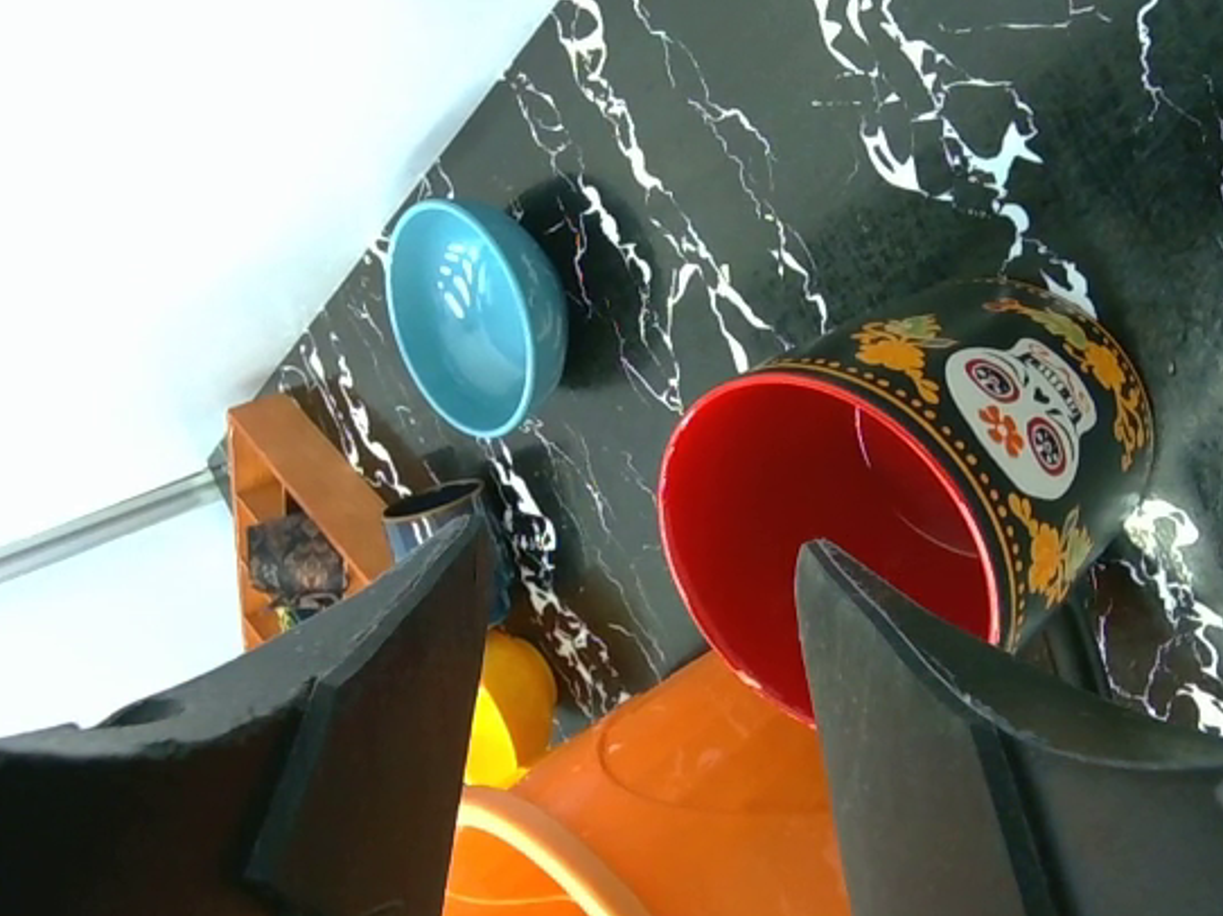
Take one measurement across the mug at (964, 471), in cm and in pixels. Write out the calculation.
True size ≈ 14.7 cm
Edges: (680, 587), (1147, 398)
Apparent size = √((1147 - 680)² + (587 - 398)²) = 504 px
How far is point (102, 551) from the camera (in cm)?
88.9
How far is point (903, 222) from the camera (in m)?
0.298
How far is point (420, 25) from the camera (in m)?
0.344
